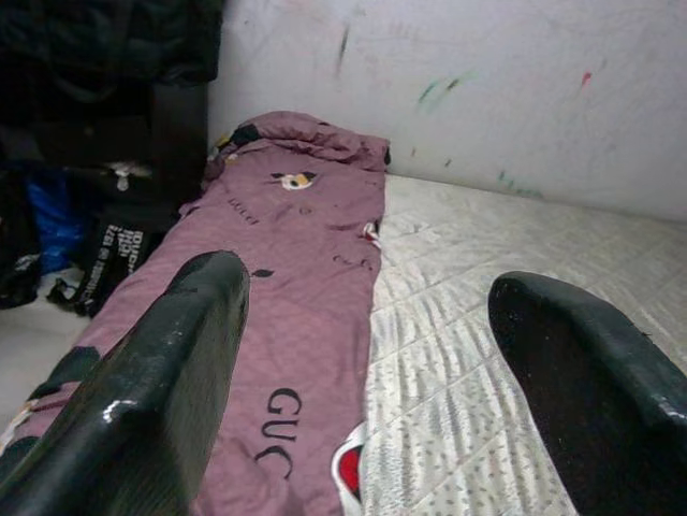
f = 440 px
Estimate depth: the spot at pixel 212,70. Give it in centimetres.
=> I'd say 108.3 cm.
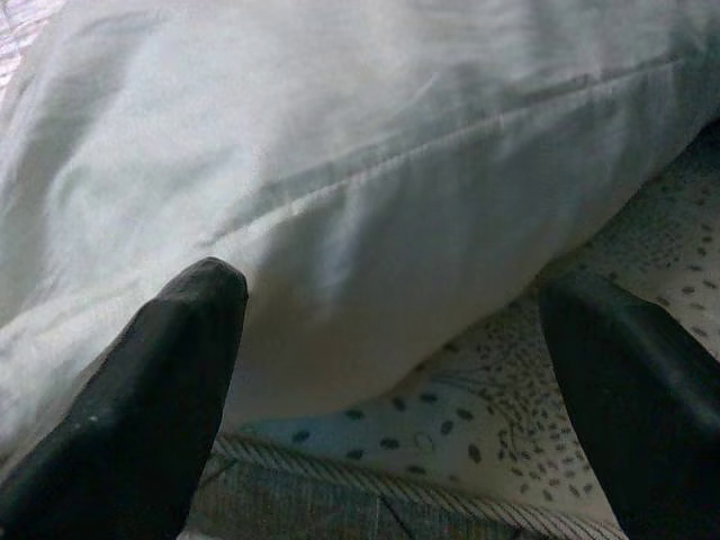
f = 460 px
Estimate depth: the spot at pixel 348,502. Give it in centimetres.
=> I'd say 21.0 cm.
